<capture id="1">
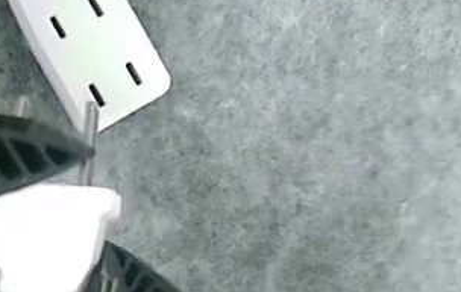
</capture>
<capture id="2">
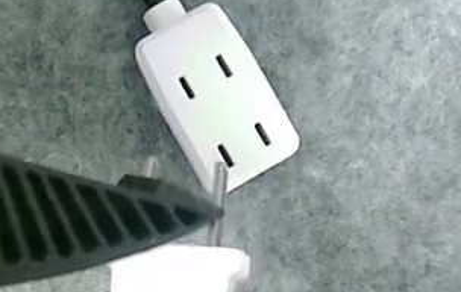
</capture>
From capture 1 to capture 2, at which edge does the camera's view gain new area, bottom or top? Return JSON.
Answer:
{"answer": "top"}
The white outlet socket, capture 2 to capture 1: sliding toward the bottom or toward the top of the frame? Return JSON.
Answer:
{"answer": "toward the top"}
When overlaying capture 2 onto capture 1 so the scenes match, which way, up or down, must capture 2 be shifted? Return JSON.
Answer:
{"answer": "up"}
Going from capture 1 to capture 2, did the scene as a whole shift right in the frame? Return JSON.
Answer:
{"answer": "yes"}
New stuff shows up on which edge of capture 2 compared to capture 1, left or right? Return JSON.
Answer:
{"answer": "left"}
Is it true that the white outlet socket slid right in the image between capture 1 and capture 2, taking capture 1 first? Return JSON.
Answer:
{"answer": "yes"}
